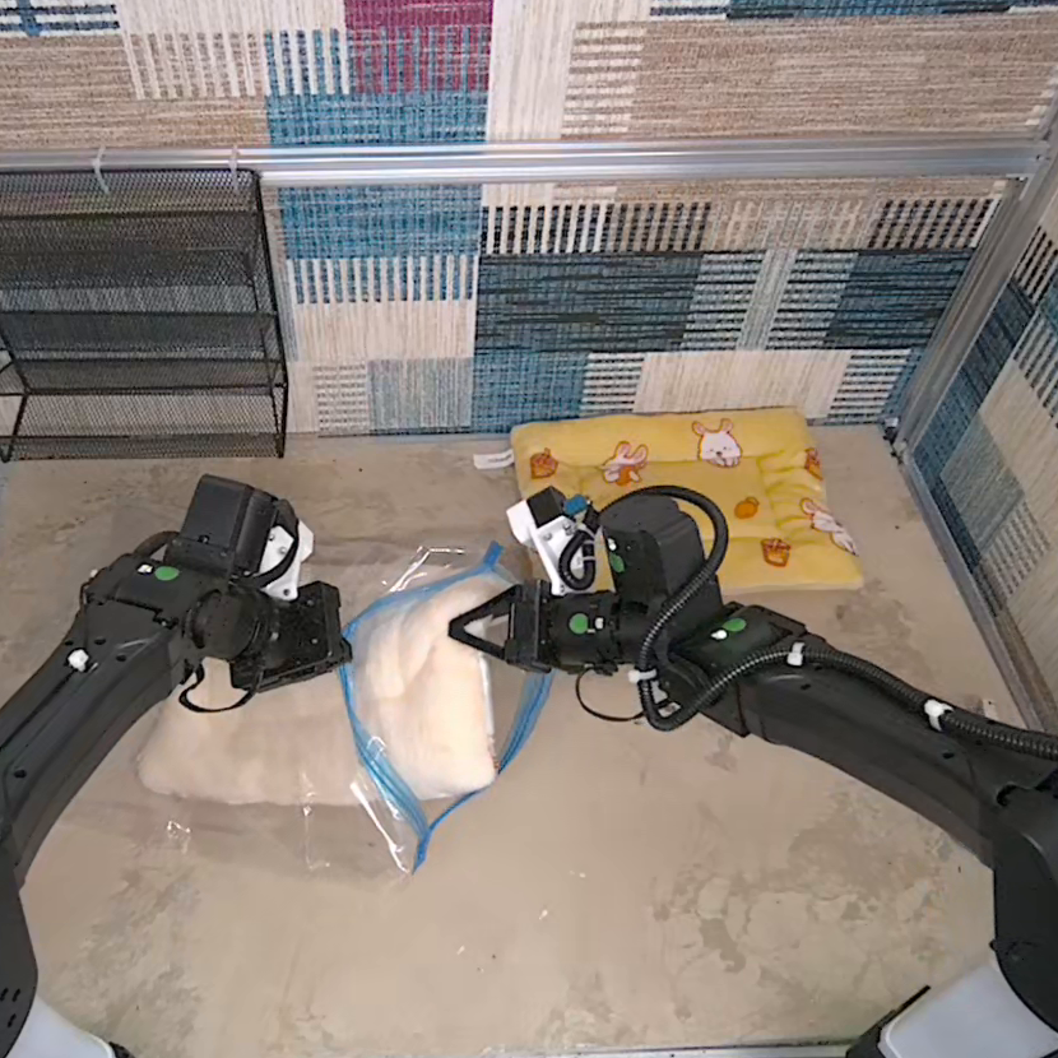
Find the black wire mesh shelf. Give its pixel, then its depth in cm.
(91, 315), 110.8 cm
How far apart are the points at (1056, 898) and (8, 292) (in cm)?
108.1
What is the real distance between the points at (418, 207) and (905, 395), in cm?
67.0
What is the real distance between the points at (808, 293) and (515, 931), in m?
0.771
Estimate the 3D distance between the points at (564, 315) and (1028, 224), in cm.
48.5
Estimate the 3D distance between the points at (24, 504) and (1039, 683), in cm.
117.7
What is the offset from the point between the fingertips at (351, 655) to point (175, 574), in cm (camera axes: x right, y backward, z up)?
-10.1, 22.5, 8.1
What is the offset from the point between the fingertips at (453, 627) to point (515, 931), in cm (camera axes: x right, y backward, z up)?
5.6, -3.0, -27.1
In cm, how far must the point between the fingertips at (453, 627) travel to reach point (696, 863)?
32.4
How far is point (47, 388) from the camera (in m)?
1.184
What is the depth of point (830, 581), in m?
1.059
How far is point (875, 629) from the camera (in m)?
1.049
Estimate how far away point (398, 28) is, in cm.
86.6
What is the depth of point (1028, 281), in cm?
102.3
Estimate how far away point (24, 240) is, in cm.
103.5
